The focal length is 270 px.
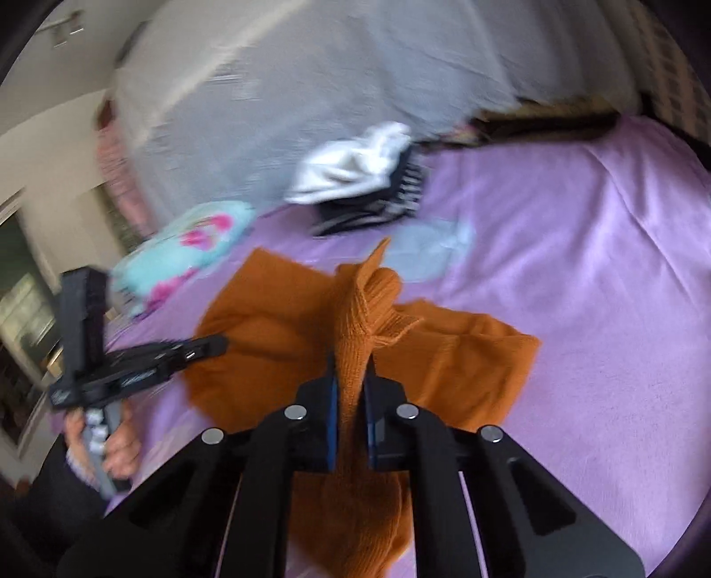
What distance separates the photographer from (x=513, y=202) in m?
0.34

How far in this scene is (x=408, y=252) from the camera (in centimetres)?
35.1

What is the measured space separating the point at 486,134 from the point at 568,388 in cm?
67.2

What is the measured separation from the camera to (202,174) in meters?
0.86

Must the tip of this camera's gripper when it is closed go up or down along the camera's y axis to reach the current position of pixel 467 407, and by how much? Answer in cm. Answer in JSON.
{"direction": "down", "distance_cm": 3.3}

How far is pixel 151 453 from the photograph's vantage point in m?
0.21

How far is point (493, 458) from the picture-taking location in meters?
0.06

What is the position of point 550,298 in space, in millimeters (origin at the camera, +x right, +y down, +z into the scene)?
(173, 7, 193)

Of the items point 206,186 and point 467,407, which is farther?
point 206,186

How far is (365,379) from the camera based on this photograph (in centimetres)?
10.2

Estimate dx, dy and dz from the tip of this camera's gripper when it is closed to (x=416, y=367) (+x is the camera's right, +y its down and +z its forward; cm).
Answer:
(4.3, 1.7, 5.0)

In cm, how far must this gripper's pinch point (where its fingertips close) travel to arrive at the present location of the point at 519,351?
11.2

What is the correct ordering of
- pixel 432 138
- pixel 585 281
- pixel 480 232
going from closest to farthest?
pixel 585 281 → pixel 480 232 → pixel 432 138

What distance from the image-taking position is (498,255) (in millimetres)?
266

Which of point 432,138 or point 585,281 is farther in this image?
point 432,138

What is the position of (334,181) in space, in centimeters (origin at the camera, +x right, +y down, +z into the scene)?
(-2.8, -17.8, 42.3)

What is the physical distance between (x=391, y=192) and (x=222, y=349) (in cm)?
34.6

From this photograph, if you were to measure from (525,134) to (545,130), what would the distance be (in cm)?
6.1

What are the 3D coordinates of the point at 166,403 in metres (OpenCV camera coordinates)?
(-0.241, 0.147, 0.272)

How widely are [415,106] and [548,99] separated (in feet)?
1.17

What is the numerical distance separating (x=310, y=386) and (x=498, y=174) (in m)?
0.47

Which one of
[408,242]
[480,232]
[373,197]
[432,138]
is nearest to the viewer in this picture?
[480,232]

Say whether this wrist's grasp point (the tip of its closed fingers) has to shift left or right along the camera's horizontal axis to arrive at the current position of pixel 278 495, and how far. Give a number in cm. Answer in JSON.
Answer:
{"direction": "left", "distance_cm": 1.7}

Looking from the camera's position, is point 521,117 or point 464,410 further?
point 521,117

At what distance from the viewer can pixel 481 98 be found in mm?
482

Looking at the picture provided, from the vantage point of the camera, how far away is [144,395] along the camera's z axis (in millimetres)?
302

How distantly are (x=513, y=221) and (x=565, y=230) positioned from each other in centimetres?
7.6
